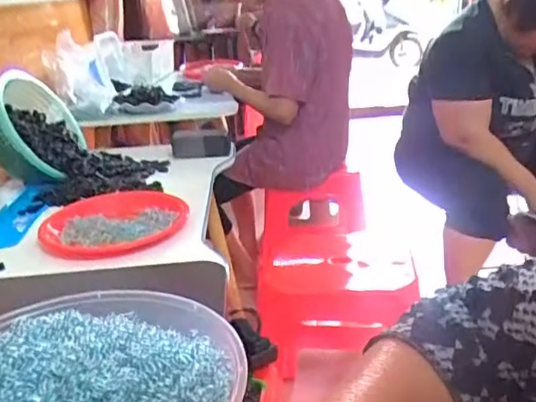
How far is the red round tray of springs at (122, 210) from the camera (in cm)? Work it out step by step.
Edge pixels: (38, 239), (189, 210)
Actual size ≈ 25.6 cm
Size in the image = √((189 - 38)² + (239 - 210)²) = 154 px
Focal length ≈ 560 px
Distance from the camera = focal length × actual size / size in the image = 560 × 25.6 / 154 = 93.1 cm
